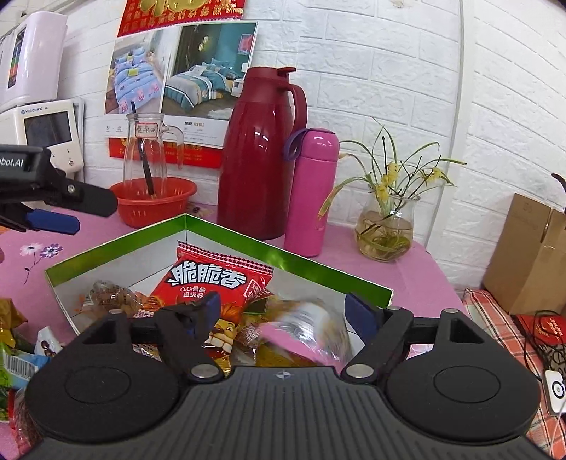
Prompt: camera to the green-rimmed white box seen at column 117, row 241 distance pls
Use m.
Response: 0.255 metres

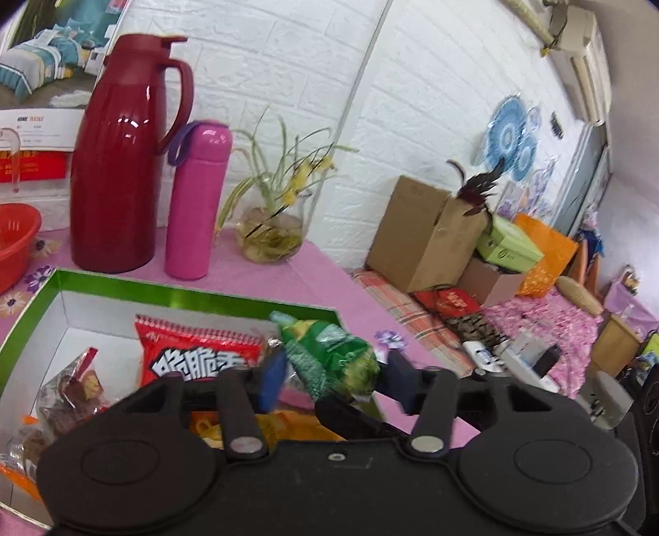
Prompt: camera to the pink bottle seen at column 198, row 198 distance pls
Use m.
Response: 0.321 metres

